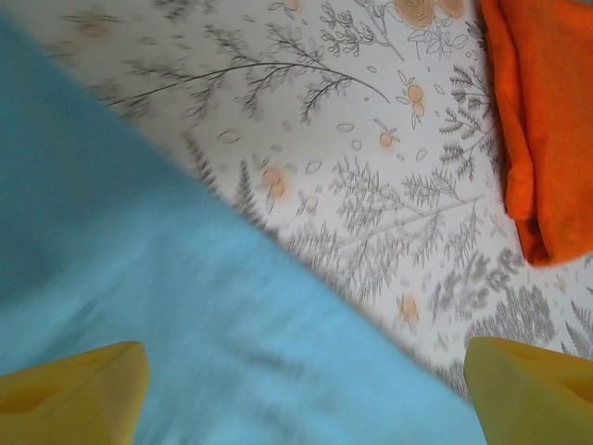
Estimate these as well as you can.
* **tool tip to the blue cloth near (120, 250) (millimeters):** 86
